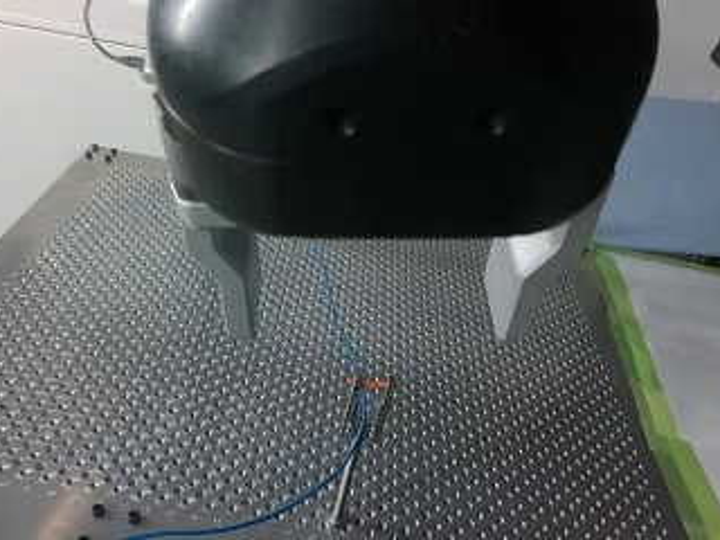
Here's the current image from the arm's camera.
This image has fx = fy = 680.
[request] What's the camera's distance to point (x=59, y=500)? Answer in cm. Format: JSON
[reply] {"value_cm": 55.1}
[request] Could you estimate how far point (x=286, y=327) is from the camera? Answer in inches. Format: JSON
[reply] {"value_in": 31.6}
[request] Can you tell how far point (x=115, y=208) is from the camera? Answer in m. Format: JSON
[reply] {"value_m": 0.953}
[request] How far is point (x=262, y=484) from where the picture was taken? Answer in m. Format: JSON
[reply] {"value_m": 0.605}
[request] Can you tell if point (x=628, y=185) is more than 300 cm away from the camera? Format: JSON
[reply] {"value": false}
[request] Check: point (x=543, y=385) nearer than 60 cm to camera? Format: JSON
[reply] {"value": false}
